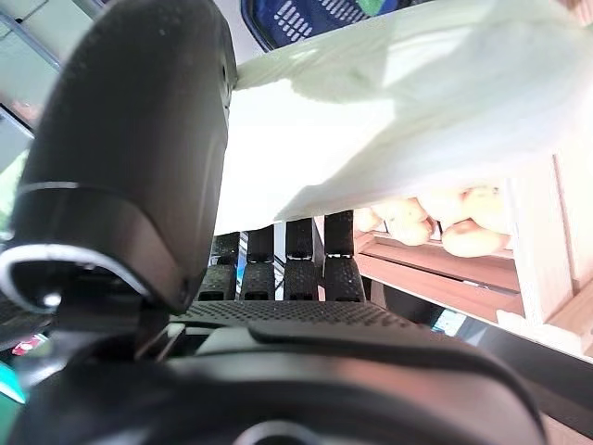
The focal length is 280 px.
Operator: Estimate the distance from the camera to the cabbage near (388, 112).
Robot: I'd say 94 mm.
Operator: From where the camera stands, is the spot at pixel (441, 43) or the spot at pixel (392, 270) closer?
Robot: The spot at pixel (441, 43) is closer.
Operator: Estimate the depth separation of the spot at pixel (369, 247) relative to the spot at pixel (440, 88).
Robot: Approximately 565 mm.
